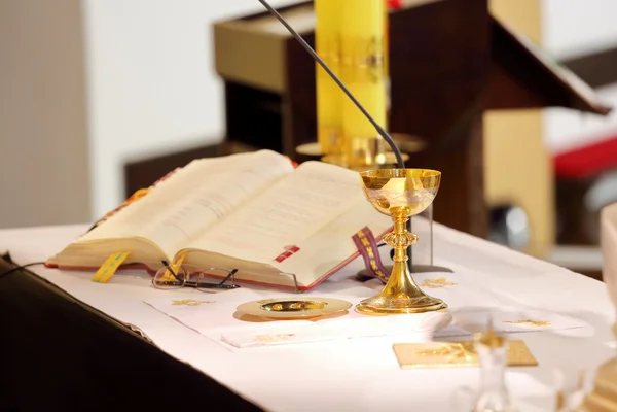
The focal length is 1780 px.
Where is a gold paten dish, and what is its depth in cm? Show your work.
Location: (293, 307)
Edge pixels: (237, 309), (351, 305)
Size in pixels = √((351 - 237)² + (309 - 305)²) = 114 px
Actual size ≈ 14.9 cm
Depth = focal length × actual size / size in pixels = 1780 × 14.9 / 114 = 232.6 cm
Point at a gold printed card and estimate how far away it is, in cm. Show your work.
Location: (455, 354)
Edge pixels: (394, 352), (533, 355)
Size in pixels = √((533 - 394)² + (355 - 352)²) = 139 px
Actual size ≈ 16.3 cm
Depth = focal length × actual size / size in pixels = 1780 × 16.3 / 139 = 208.7 cm
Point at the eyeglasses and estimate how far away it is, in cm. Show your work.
Location: (193, 280)
Edge pixels: (153, 278), (239, 285)
Size in pixels = √((239 - 153)² + (285 - 278)²) = 86 px
Actual size ≈ 12.3 cm
Depth = focal length × actual size / size in pixels = 1780 × 12.3 / 86 = 254.6 cm
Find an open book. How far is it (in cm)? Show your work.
Location: (239, 221)
Edge pixels: (47, 262), (384, 215)
Size in pixels = √((384 - 47)² + (262 - 215)²) = 340 px
Actual size ≈ 50.5 cm
Depth = focal length × actual size / size in pixels = 1780 × 50.5 / 340 = 264.4 cm
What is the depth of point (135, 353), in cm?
226.7
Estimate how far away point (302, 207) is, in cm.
263.1
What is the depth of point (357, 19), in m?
2.83
